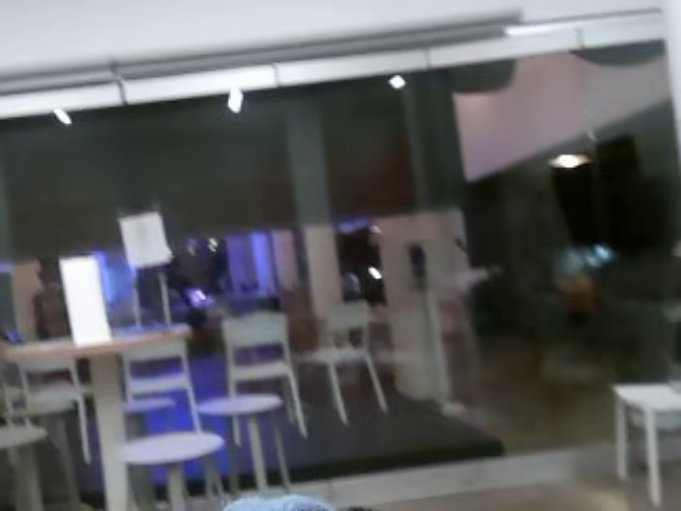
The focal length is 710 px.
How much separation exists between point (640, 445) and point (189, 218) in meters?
2.81

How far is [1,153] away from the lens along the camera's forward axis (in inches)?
133.42

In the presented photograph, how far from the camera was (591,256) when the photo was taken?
14.388 ft

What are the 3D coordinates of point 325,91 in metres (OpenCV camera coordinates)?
(-0.084, -0.881, 3.909)

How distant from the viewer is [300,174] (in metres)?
3.90

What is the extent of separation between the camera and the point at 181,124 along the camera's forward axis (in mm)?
3671

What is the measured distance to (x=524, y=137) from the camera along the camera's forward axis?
4.25 m

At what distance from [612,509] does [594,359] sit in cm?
95.1

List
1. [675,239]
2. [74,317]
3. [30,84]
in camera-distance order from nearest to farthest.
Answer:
1. [74,317]
2. [30,84]
3. [675,239]

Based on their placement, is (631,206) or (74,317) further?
(631,206)

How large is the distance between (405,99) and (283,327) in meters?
1.41

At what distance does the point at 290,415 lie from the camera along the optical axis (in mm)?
3909

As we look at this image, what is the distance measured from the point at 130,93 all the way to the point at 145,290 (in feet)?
3.31

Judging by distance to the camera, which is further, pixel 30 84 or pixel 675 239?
pixel 675 239

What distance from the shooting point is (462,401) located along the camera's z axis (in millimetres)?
4199

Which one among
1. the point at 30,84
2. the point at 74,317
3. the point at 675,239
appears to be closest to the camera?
the point at 74,317

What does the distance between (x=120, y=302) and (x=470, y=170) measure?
2.07 meters

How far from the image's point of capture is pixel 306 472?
152.52 inches

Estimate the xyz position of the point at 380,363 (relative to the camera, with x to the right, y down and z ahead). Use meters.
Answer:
(0.220, 0.608, 4.081)

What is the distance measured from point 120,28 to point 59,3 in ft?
0.99

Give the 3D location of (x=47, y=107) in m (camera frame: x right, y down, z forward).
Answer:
(-1.418, -0.728, 3.313)

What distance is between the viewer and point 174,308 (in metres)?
3.70

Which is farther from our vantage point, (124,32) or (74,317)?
(124,32)
